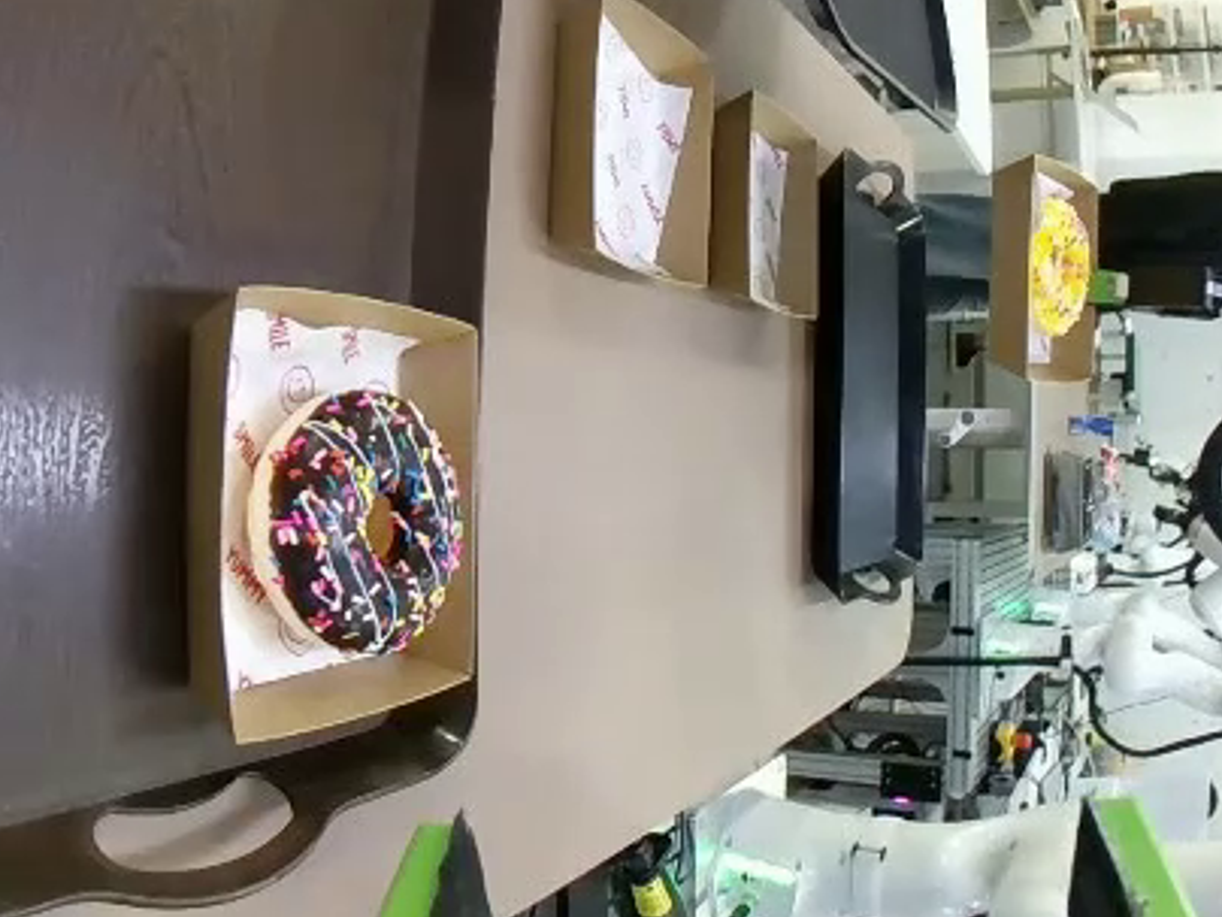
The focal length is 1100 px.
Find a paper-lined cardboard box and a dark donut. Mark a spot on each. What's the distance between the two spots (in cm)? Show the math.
Paper-lined cardboard box: pixel (1014, 192), depth ≈ 65.4 cm
Dark donut: pixel (355, 449), depth ≈ 35.4 cm
Difference in the image plane ≈ 33.8 cm
Depth difference = 65.4 - 35.4 = 30.0 cm
Total distance = √(difference in the image plane² + depth difference²) = √(33.8² + 30.0²) = 45.2 cm
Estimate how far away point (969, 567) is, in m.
2.69
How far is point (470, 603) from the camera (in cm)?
42.3
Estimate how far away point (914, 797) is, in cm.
271.6
